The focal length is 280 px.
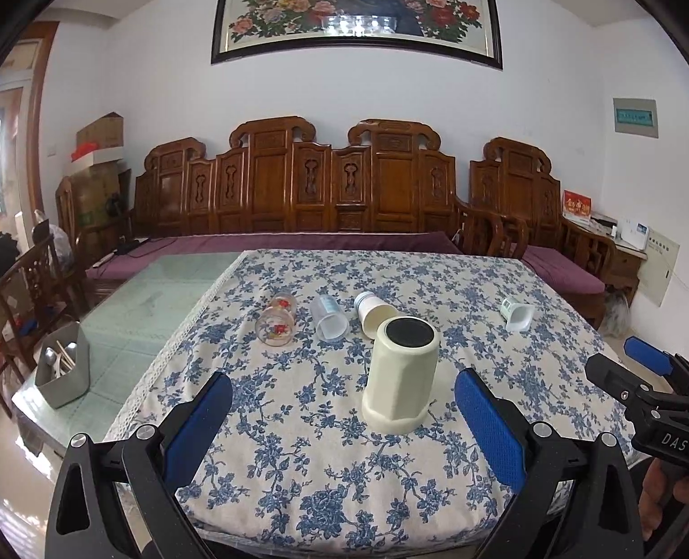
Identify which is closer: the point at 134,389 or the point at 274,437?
the point at 274,437

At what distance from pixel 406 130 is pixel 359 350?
1.359m

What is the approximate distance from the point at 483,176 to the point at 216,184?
159.7cm

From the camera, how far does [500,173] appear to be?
1.391 m

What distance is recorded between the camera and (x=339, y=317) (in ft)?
1.582

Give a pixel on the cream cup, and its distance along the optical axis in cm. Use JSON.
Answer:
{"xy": [401, 376], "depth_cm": 27.2}

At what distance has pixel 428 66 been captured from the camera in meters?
1.231

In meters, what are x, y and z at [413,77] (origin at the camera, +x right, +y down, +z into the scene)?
(0.402, -1.192, 1.272)

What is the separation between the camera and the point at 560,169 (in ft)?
4.449

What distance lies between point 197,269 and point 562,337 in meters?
1.010

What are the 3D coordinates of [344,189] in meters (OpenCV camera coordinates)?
(0.002, -0.497, 1.478)

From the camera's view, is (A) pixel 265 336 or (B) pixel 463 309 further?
(B) pixel 463 309

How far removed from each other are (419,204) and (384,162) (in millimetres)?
303

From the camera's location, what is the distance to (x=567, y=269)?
105.3cm

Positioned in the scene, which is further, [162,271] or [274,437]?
[162,271]

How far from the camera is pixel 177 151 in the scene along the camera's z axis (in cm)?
143.7

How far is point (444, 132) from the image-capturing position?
139.2 centimetres

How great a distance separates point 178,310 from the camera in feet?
1.867
